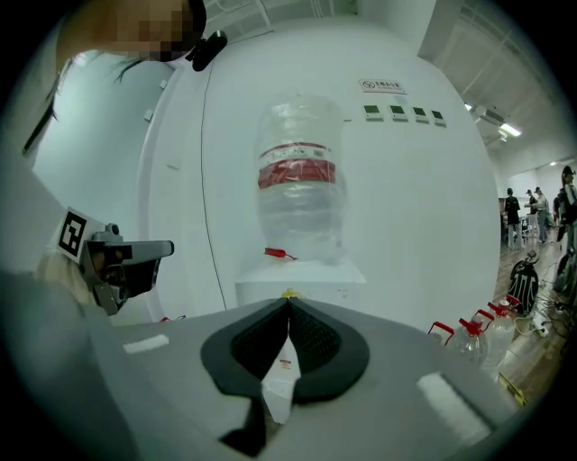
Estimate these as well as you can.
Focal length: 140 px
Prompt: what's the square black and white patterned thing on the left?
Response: A fiducial marker tag

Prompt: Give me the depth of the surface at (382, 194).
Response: 481 mm

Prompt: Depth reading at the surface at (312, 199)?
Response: 308 mm

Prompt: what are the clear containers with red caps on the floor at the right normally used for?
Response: Holding water or other liquids

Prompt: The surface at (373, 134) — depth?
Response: 476 mm

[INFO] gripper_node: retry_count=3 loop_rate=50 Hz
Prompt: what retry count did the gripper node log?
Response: The gripper node logged a retry count of 3.

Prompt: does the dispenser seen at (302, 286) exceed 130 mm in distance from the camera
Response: yep

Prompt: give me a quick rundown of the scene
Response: A fisheye view of a bright indoor space, with a black gripper in front and a big clear bottle with a red band standing against a white wall. Someone is leaning in at the upper left next to another gripper device. On the right, the room opens up to people standing in the background and clear jugs with red caps on the floor.

